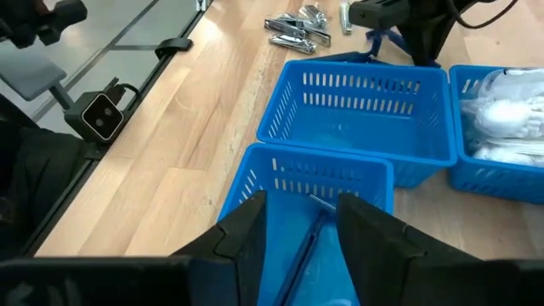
What vertical offset, in the gripper frame, lies between the thin dark stick at pixel (297,256) and the gripper's approach axis?
Down: 9.5 centimetres
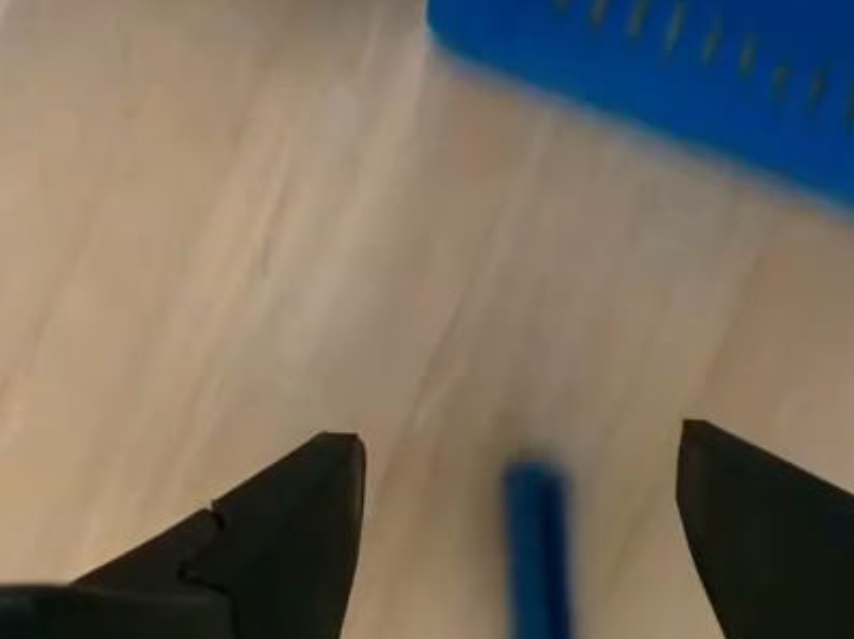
What vertical offset, in the gripper frame, lies between the dark blue stick at pixel (538,573) and the gripper's approach axis?
Down: 3.0 centimetres
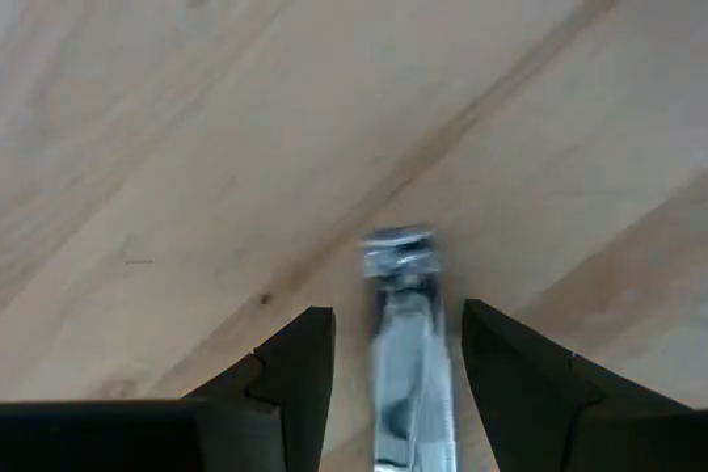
What vertical offset, in the gripper frame, lies between the silvery metal clipper at pixel (401,348) and the gripper's approach axis?
Down: 0.8 centimetres
